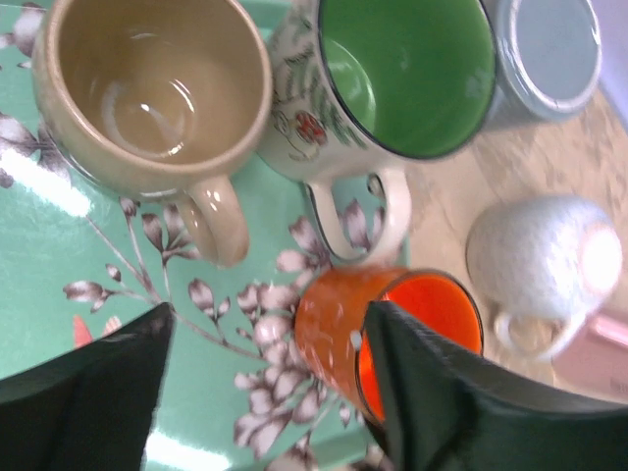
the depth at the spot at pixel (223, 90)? 207mm.
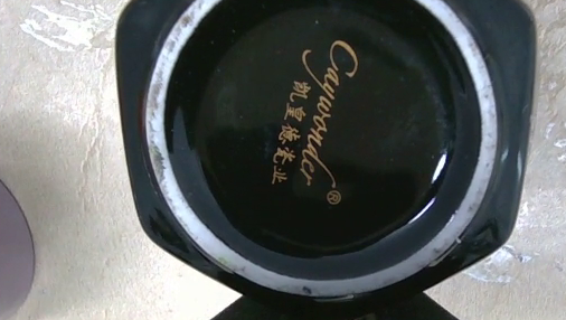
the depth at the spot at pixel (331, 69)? 84mm.
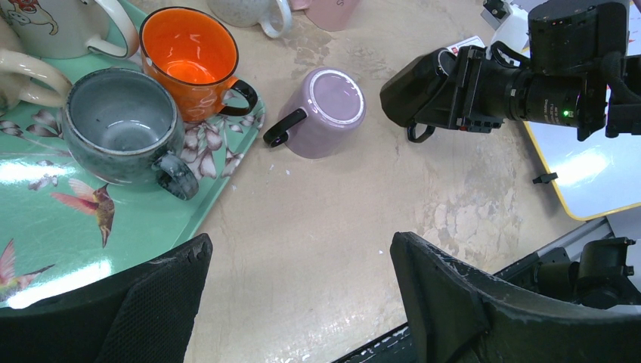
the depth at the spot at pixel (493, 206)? 567mm.
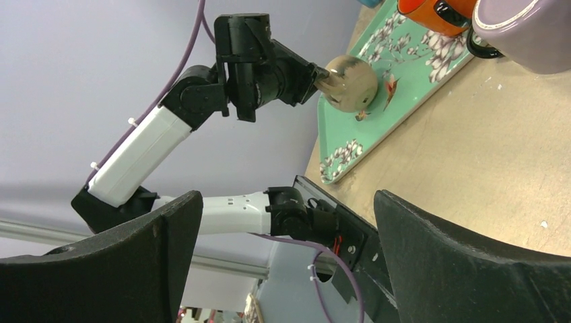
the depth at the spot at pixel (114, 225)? 433mm.
